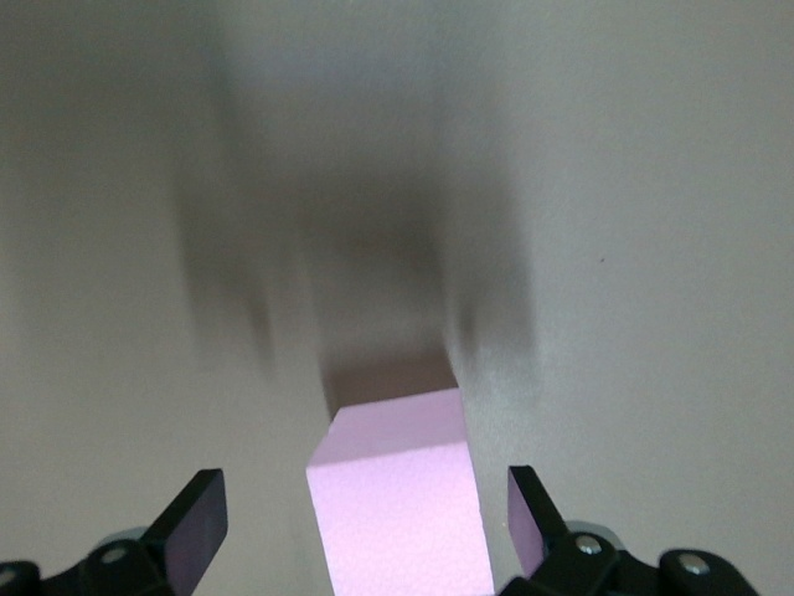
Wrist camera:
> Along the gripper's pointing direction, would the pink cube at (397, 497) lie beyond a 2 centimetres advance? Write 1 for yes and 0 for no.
0
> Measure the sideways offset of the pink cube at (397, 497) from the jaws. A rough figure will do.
Right: 1 centimetre.
